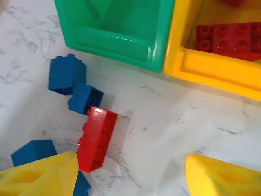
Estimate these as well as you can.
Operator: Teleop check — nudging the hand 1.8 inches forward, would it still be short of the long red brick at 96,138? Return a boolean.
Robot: true
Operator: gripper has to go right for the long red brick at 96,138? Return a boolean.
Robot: false
